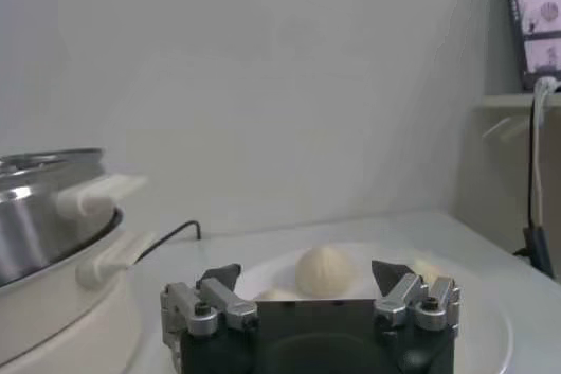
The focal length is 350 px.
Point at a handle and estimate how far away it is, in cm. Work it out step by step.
Position in the image: (118, 257)
Opposite edges: (80, 282), (151, 233)
Span in the image = √((151 − 80)² + (282 − 233)²) = 86 px
Real span ≈ 7.9 cm
Depth = focal length × real span ÷ span in the image = 350 × 7.9 ÷ 86 = 32.2 cm
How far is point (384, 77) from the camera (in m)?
0.679
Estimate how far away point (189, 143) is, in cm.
66.4
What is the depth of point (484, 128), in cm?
72.2
